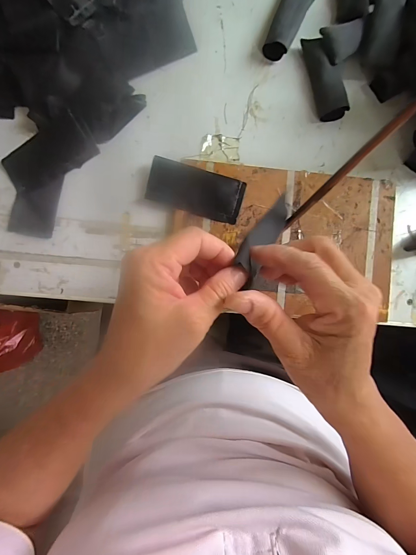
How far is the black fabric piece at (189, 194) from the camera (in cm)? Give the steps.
Edges: (148, 177), (241, 205)
True size: about 11.9 cm
Size in the image = sqrt((241 - 148)^2 + (205 - 177)^2) = 97 px
Focal length: about 280 px
Depth = focal length * true size / size in the image = 280 * 11.9 / 97 = 34.4 cm
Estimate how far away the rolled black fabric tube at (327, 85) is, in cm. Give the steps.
Edges: (315, 38), (335, 120)
True size: about 10.8 cm
Size in the image = sqrt((335 - 315)^2 + (120 - 38)^2) = 84 px
Depth = focal length * true size / size in the image = 280 * 10.8 / 84 = 36.0 cm
